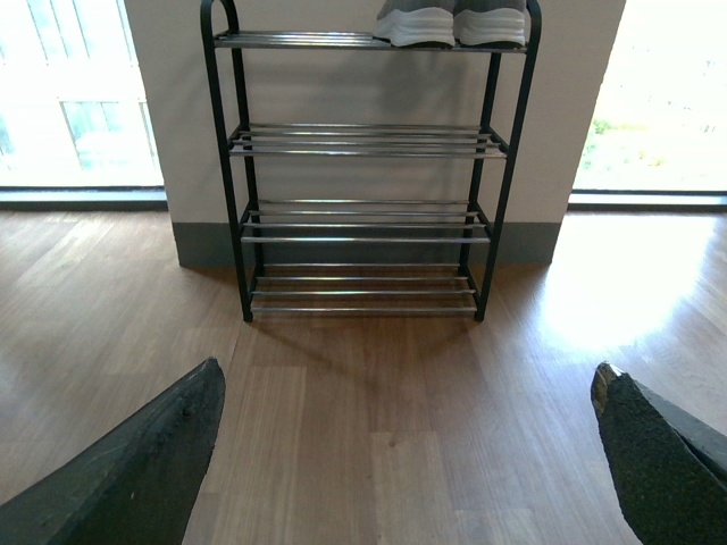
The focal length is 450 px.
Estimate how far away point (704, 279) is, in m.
1.063
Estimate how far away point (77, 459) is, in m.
0.067
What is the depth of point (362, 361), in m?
0.826
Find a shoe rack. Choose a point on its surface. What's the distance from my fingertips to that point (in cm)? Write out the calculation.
Where the fingertips would meet: pixel (403, 373), depth ≈ 10.2 cm
Shoe rack: pixel (314, 284), depth ≈ 105.9 cm
Forward = object depth - fingertip depth = 105.9 - 10.2 = 95.7 cm
Right of the fingertips ≈ -12.4 cm
Down from the fingertips ≈ -0.6 cm
Total distance = √(forward² + right² + down²) = √(95.7² + (-12.4)² + (-0.6)²) = 96.5 cm
